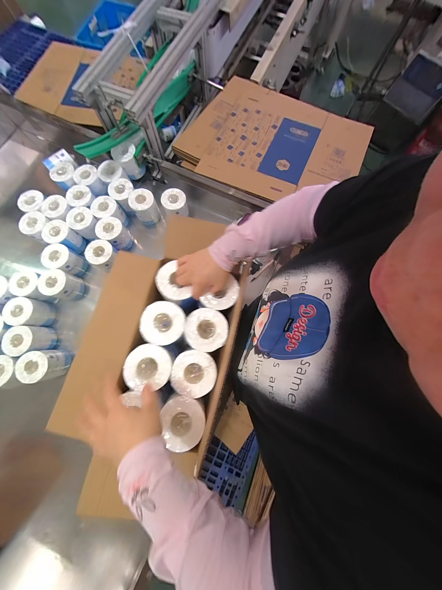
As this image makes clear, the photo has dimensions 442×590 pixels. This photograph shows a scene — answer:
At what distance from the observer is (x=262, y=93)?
959 mm

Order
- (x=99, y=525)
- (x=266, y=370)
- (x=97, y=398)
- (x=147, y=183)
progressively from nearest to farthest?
1. (x=266, y=370)
2. (x=97, y=398)
3. (x=99, y=525)
4. (x=147, y=183)

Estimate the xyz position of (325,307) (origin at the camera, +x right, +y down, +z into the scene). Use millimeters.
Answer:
(126, 15, 236)

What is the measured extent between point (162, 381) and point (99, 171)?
885mm

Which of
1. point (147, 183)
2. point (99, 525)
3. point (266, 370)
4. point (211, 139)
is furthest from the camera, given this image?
point (147, 183)

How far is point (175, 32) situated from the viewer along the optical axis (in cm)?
83.0

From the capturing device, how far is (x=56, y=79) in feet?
3.468

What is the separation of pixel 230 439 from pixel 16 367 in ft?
3.713

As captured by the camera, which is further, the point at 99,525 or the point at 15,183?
the point at 15,183

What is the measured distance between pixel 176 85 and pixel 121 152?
0.489 metres

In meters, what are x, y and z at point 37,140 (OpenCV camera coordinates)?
(-0.968, -0.815, 1.030)

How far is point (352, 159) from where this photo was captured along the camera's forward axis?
782 millimetres

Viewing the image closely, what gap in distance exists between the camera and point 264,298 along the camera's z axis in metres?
0.320

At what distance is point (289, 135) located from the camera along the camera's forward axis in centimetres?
85.5

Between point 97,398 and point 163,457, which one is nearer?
point 163,457

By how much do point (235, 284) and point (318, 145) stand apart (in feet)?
2.582

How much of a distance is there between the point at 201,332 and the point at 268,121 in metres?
1.031

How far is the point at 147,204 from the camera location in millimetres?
774

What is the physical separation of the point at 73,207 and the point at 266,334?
912 millimetres

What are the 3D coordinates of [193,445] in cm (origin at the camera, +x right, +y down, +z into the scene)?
(-5.6, 30.1, 39.2)

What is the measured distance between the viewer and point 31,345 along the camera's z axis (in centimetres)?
66.2

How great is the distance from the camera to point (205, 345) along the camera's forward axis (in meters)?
0.442

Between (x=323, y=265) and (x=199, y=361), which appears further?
(x=199, y=361)
